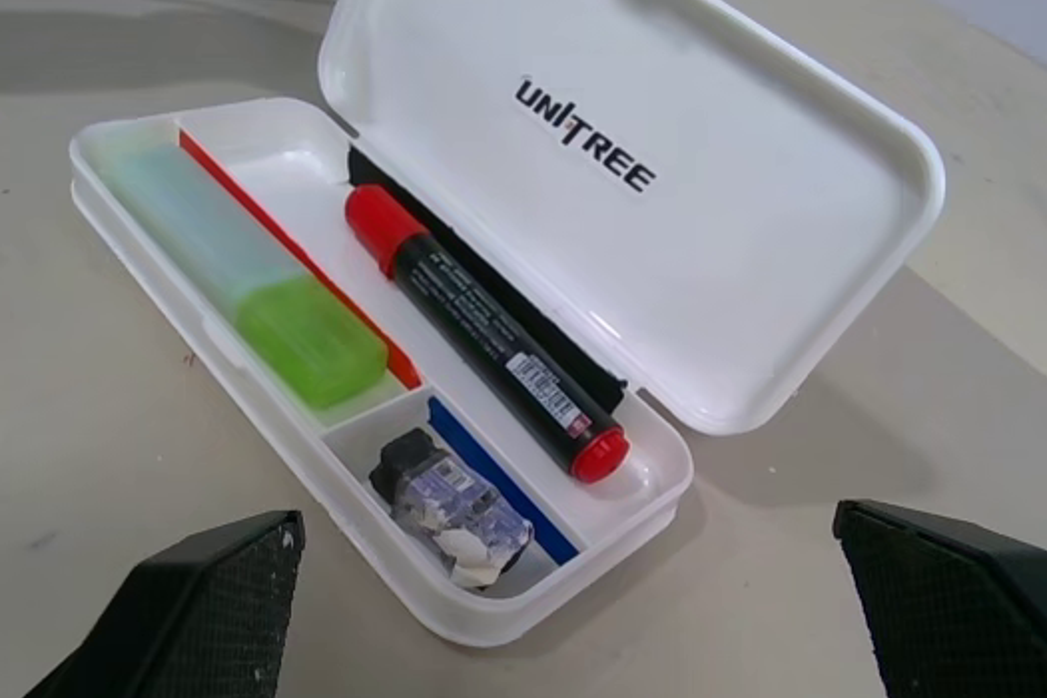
* **the green highlighter grasp width (millimetres):** 27
* **breadth of the marker seen at x=571, y=425 (millimetres):** 17
* **lens-to-marker seen at x=571, y=425 distance (millimetres):** 219
